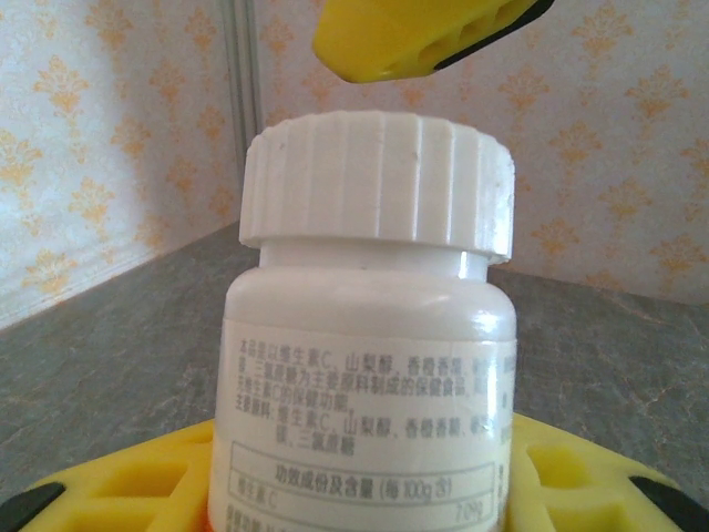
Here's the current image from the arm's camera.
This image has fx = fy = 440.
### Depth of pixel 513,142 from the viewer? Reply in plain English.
About 0.562 m.

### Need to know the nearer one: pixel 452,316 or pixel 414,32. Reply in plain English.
Pretty sure it's pixel 452,316.

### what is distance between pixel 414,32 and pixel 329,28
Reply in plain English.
Roughly 0.022 m in a straight line.

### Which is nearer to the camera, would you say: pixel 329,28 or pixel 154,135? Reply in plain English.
That's pixel 329,28.

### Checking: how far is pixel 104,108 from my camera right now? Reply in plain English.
About 0.498 m from the camera.

